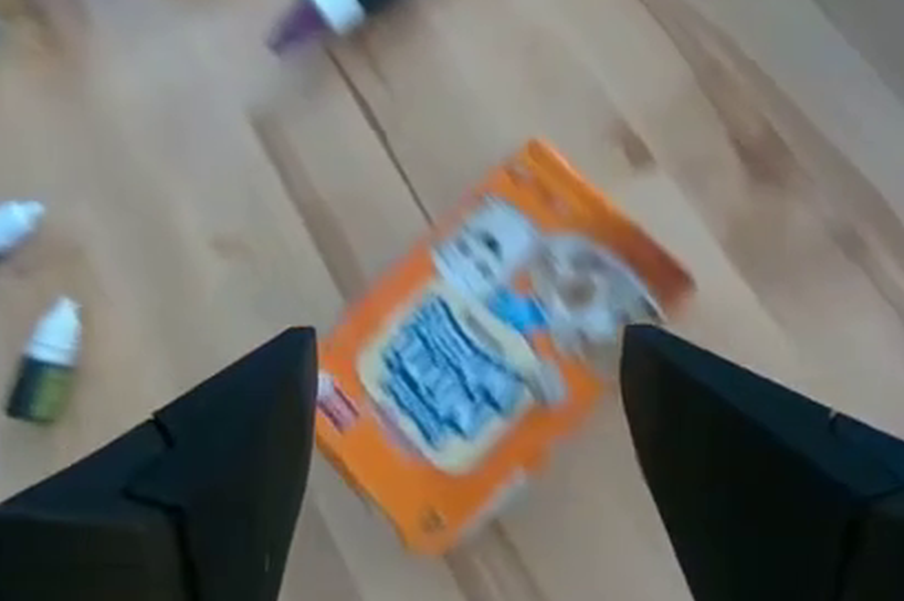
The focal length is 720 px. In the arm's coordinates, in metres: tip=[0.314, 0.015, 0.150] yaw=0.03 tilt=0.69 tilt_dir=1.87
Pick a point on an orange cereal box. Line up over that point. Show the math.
Orange cereal box: pixel (469, 354)
Going straight down, the gripper lands at: (539, 416)
Offset right in the picture ≈ -0.020 m
Offset up in the picture ≈ 0.020 m
Picture right, in the arm's axes = (cos(yaw), sin(yaw)) = (cos(0.03), sin(0.03)) = (1.000, 0.030)
Picture up, in the arm's axes = (-sin(yaw), cos(yaw)) = (-0.030, 1.000)
Move = offset right * picture right + offset up * picture up = -0.020 * (1.000, 0.030) + 0.020 * (-0.030, 1.000) = (-0.021, 0.019) m
Target = tip + move = (0.314, 0.015) + (-0.021, 0.019) = (0.293, 0.034) m
Length of the move = sqrt((-0.021)^2 + 0.019^2) = 0.028 m
Lined up to begin with (within 0.02 m)? 0.028 >= 0.02, so no
